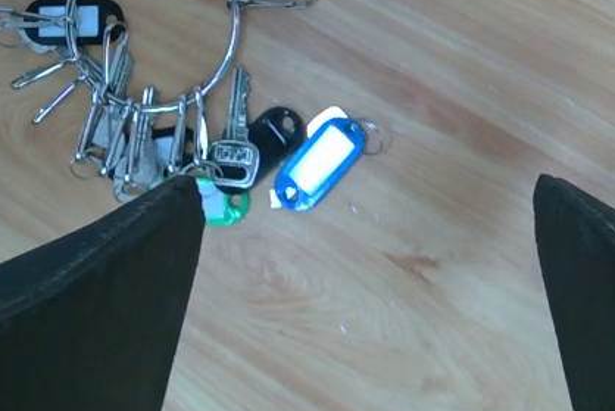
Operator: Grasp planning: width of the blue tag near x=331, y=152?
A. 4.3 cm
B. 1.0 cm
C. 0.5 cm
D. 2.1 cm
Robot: D
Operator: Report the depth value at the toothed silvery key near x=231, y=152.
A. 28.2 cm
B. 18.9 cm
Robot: A
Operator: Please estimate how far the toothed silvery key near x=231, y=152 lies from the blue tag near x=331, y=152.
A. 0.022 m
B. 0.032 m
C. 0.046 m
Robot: C
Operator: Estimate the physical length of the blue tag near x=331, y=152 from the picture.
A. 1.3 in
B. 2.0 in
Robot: B
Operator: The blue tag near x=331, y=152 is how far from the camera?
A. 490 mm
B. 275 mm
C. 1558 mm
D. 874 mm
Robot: B
